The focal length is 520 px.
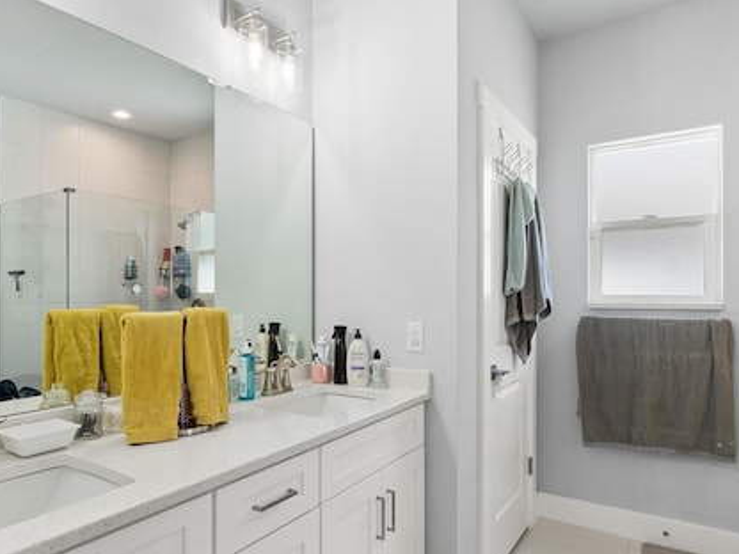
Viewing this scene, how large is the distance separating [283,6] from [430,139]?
0.91 metres

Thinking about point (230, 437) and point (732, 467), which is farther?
point (732, 467)

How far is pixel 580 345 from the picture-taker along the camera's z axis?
2984 millimetres

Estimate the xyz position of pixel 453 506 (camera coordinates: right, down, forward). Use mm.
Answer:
(323, 900, 2030)

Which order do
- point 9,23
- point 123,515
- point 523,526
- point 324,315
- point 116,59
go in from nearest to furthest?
1. point 123,515
2. point 9,23
3. point 116,59
4. point 324,315
5. point 523,526

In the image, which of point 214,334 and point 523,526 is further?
point 523,526

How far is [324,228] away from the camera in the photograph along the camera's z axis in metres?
2.40

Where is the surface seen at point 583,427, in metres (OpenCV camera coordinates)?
(1.18, 0.84, 2.97)

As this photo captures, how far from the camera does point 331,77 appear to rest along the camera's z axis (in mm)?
2410

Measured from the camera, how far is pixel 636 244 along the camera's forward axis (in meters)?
3.00

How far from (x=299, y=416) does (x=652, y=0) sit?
2784mm

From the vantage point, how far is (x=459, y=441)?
2055 millimetres

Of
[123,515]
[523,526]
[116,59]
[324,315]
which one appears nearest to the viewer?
[123,515]

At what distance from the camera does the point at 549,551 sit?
8.85 feet

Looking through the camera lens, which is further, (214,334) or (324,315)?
(324,315)

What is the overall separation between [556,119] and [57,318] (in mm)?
2849

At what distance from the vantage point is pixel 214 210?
6.48 ft

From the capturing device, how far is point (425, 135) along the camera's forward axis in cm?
214

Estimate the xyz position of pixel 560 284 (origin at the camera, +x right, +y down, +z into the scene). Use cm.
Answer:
(110, 5, 312)

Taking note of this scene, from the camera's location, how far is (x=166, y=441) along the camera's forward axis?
1.39m

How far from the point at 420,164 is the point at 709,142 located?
5.60 ft

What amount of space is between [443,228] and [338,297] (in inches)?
22.8

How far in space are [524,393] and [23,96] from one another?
2587 millimetres
